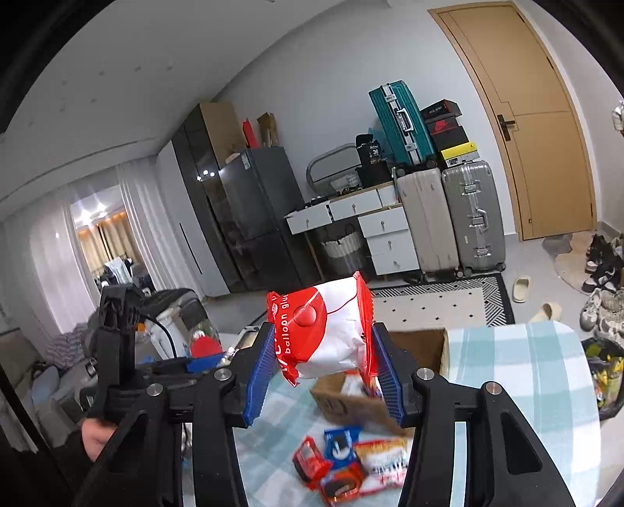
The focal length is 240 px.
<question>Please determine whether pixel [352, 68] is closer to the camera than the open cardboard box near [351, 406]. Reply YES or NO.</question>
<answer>NO</answer>
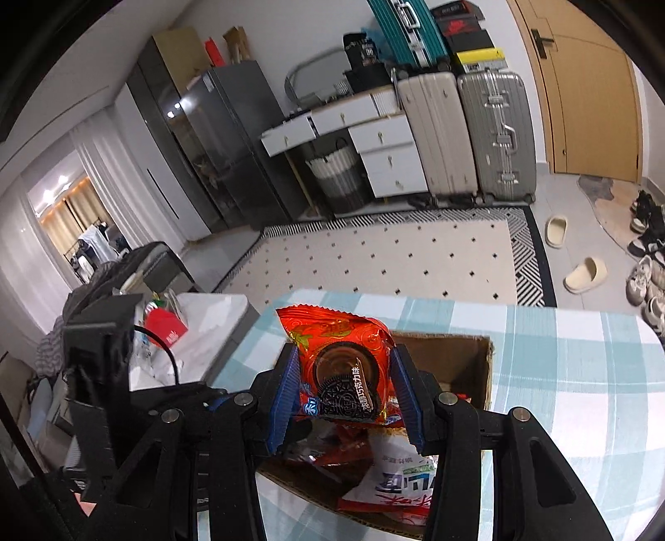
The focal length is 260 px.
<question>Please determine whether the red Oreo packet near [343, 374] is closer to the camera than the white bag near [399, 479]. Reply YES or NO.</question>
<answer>YES</answer>
